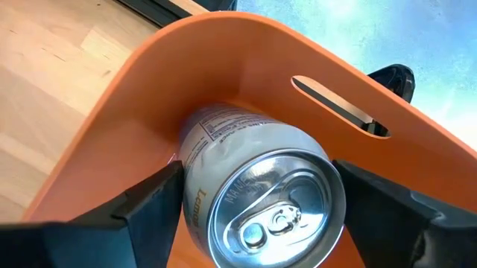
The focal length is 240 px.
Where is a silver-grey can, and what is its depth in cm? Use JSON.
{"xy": [261, 187], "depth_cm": 8.3}
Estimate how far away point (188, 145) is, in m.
0.106
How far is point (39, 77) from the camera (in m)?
0.209
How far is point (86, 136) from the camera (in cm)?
9.5
